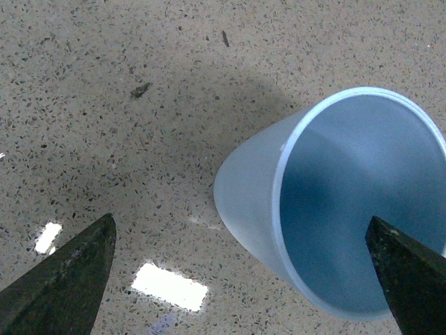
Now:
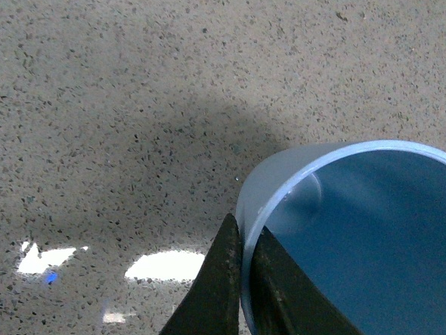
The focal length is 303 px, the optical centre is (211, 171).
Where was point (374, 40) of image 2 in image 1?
out of view
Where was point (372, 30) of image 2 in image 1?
out of view
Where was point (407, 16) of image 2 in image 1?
out of view
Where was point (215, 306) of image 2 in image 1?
on the gripper
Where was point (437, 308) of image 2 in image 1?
out of view
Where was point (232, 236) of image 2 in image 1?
on the gripper
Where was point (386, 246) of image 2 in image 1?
out of view
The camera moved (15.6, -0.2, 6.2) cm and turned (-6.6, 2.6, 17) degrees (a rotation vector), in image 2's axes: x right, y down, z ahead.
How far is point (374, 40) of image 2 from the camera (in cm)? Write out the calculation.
Same point in image 1: out of view, so can't triangulate
Depth ~ 22.9 cm
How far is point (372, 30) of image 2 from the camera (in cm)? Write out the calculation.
Same point in image 1: out of view, so can't triangulate
Depth ~ 22.9 cm
